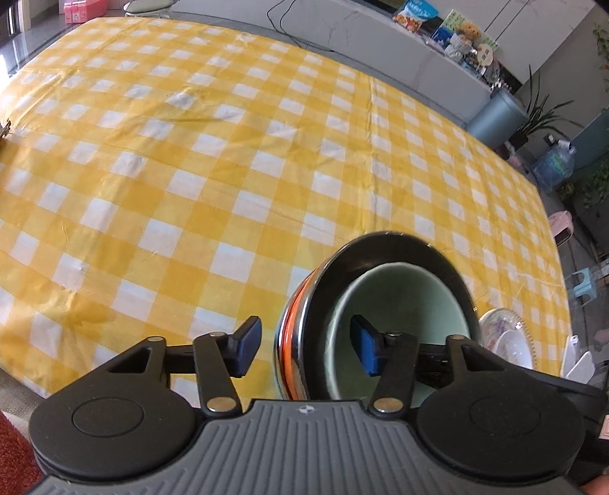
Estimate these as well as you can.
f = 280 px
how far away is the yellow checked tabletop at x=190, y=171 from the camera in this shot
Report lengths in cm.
That's 24.0 centimeters.
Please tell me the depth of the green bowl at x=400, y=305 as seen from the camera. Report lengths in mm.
Somewhere near 157 millimeters.
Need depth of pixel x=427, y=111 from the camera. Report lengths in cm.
I'd say 45.9 centimeters.
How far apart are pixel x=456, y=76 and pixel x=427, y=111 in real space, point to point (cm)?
Roughly 128.3 centimeters.
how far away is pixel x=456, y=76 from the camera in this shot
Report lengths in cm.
I'd say 125.2 centimeters.
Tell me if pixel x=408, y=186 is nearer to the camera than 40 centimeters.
Yep.
